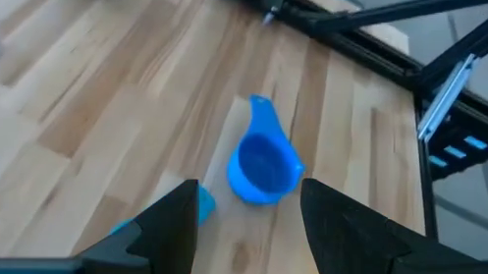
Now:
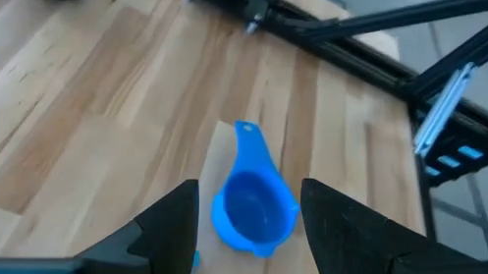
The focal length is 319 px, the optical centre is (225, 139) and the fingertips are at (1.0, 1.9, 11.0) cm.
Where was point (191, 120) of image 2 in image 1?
[212, 93]
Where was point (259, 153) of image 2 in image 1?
[270, 121]
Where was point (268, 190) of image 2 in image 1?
[277, 151]
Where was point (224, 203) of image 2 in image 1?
[238, 159]
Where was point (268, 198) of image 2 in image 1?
[277, 158]
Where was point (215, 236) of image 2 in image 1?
[229, 189]
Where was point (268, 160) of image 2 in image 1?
[278, 128]
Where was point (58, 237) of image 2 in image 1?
[99, 179]
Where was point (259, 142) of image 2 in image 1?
[271, 113]
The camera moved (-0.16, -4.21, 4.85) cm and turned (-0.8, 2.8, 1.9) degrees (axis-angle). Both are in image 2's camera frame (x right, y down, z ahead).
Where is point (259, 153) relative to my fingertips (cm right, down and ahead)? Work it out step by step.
Same point in image 1: (270, 121)
Lens distortion: small
Without the rotation = (270, 121) rotated by (0.8, -2.8, -1.9) degrees = (254, 115)
Disparity in y = 115 - 153 = -38 px
Pixels from centre = 115 - 139 = -24 px
Depth = (focal length × move down - pixels from centre × move ahead) / disparity = (319 × (-4.21) - (-24) × 4.85) / (-38) = (-1342.99 - (-116.4)) / (-38) = -1226.59 / (-38) = 32.3 cm
Right of the camera = (x - centre x) × depth / focal length = (259 - 225) × 32.3 / 319 = 3.4 cm
Down from the camera = (y - centre y) × depth / focal length = (153 - 139) × 32.3 / 319 = 1.4 cm
Offset = (right, down, depth) - fingertips = (3.4, 1.4, 32.3) - (1.0, 1.9, 11.0) = (2.4, -0.5, 21.3) cm
Between the fingers? no
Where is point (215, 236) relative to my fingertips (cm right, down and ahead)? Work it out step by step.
Same point in image 1: (229, 189)
Lens distortion: small
Without the rotation = (229, 189) rotated by (0.8, -2.8, -1.9) degrees = (215, 185)
Disparity in y = 185 - 236 = -51 px
Pixels from centre = 185 - 139 = 46 px
Depth = (focal length × move down - pixels from centre × move ahead) / disparity = (319 × (-4.21) - 46 × 4.85) / (-51) = (-1342.99 - 223.1) / (-51) = -1566.09 / (-51) = 30.7 cm
Right of the camera = (x - centre x) × depth / focal length = (215 - 225) × 30.7 / 319 = -1.0 cm
Down from the camera = (y - centre y) × depth / focal length = (236 - 139) × 30.7 / 319 = 9.3 cm
Offset = (right, down, depth) - fingertips = (-1.0, 9.3, 30.7) - (1.0, 1.9, 11.0) = (-2.0, 7.4, 19.7) cm
Between the fingers? no
